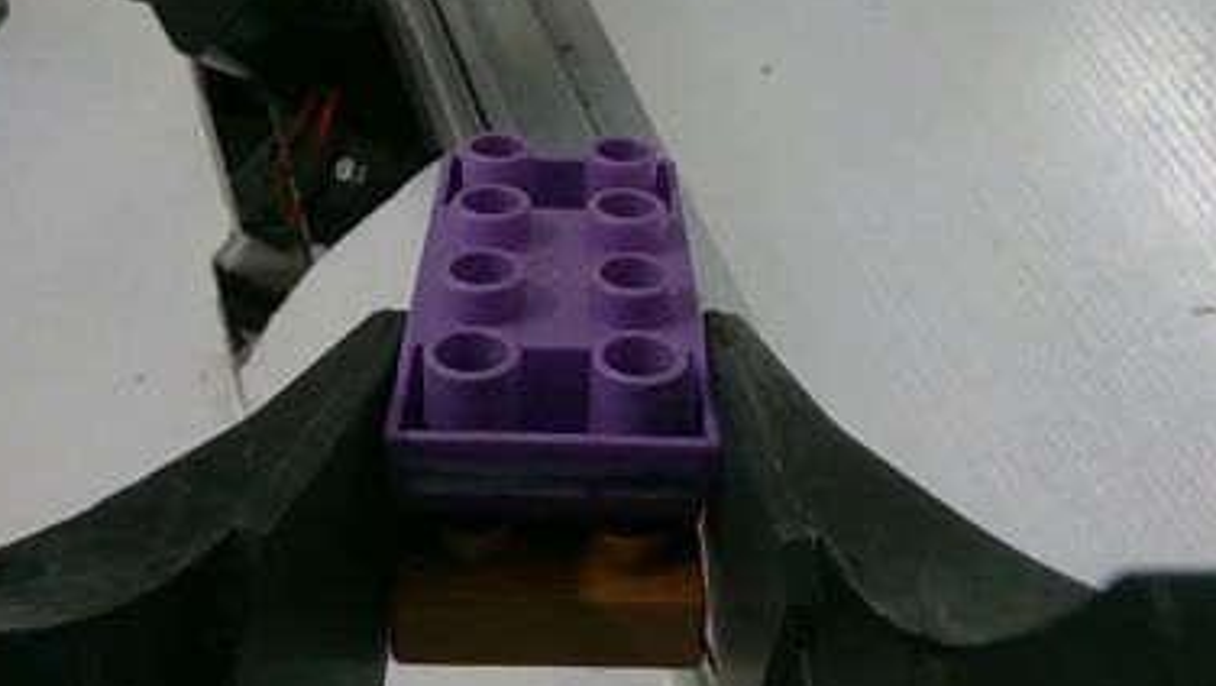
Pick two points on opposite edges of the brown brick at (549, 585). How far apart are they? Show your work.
Actual size ≈ 1.4 cm
Edge pixels: (549, 525), (549, 664)
Size in the image = 664 - 525 = 139 px
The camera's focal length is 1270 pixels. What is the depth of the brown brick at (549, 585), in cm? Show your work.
Distance = focal length · actual size / size in the image = 1270 · 1.4 / 139 = 12.8 cm
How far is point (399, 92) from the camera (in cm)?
52.2
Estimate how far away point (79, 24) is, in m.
0.73
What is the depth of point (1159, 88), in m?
0.34
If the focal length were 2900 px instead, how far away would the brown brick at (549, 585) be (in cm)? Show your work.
Distance = focal length · actual size / size in the image = 2900 · 1.4 / 139 = 29.2 cm
